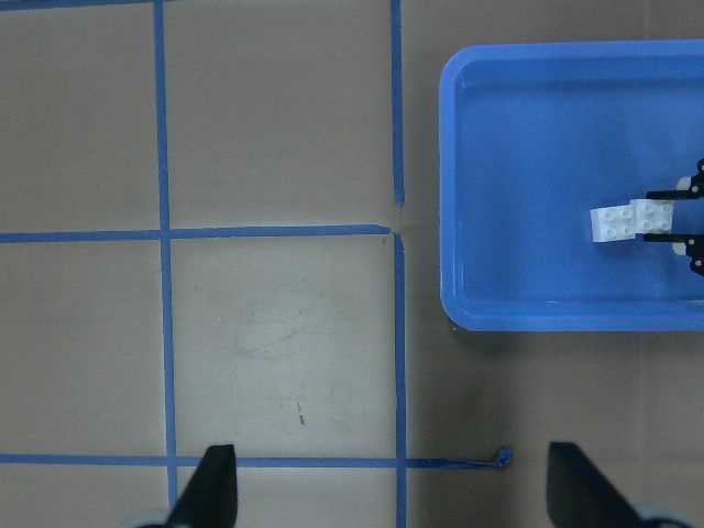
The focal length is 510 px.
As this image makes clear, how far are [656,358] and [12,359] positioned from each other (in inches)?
26.17

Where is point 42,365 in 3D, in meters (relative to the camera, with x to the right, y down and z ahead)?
(-0.332, 0.106, 0.541)

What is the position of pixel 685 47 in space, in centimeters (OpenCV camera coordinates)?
(30.0, -19.8, 45.9)

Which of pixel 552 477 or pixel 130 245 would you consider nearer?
pixel 552 477

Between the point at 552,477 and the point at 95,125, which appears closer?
the point at 552,477

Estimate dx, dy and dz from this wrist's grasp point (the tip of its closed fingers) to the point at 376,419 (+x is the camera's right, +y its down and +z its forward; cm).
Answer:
(1.0, 10.0, 36.2)

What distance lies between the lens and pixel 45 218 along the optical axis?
1.756ft

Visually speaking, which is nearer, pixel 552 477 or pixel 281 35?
pixel 552 477

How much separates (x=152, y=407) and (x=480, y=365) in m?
0.343

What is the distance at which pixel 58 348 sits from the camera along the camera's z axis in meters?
0.539

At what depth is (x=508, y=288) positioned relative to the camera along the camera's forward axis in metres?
0.508

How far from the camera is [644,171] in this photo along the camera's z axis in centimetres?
49.7

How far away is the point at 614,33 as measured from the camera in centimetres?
49.6

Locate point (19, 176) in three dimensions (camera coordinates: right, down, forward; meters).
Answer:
(-0.353, -0.094, 0.535)

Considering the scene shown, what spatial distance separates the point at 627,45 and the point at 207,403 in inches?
21.00

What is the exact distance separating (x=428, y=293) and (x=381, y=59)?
238mm

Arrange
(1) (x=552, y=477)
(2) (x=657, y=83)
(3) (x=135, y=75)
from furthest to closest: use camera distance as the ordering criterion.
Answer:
1. (3) (x=135, y=75)
2. (2) (x=657, y=83)
3. (1) (x=552, y=477)

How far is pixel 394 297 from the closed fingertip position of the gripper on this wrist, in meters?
0.359

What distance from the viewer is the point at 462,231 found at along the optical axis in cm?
50.9

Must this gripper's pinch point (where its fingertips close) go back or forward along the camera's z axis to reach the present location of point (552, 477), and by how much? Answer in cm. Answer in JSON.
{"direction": "back", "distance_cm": 1.9}

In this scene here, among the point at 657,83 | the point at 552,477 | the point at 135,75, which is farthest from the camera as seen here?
the point at 135,75

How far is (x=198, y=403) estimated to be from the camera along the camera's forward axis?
533 mm

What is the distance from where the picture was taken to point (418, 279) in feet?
1.689

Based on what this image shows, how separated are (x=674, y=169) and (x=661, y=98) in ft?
0.231

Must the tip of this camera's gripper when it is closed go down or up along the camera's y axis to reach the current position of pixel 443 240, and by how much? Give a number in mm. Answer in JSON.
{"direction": "up", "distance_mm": 82}

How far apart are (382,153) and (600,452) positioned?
0.371m

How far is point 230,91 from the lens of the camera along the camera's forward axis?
519mm
